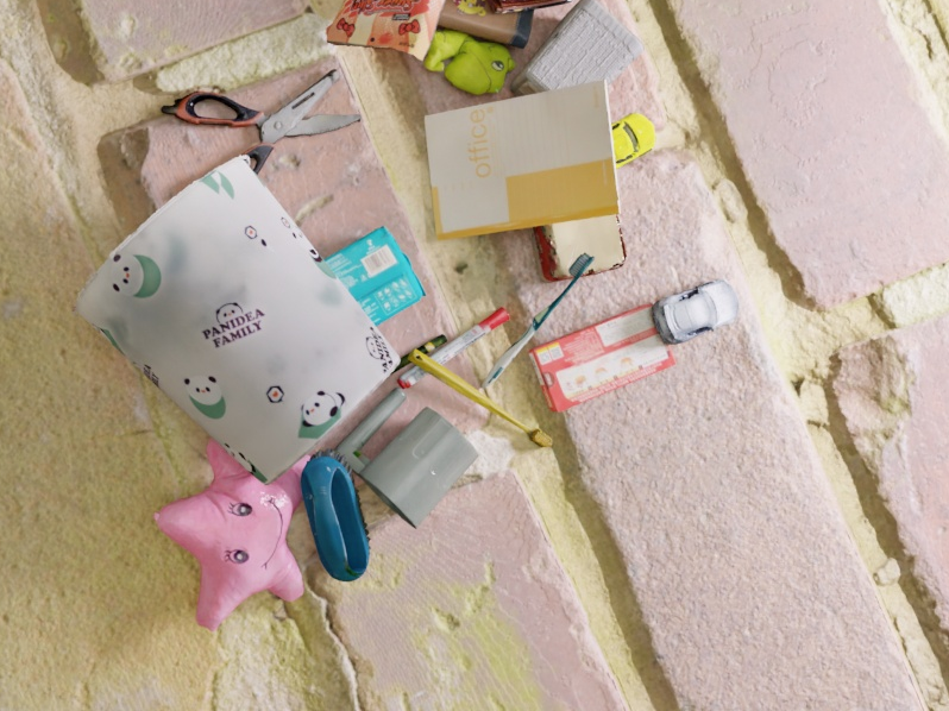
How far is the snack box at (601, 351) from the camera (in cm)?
122.5
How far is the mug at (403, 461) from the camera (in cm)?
116.4
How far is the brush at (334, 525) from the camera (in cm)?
112.7
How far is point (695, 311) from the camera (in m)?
1.21
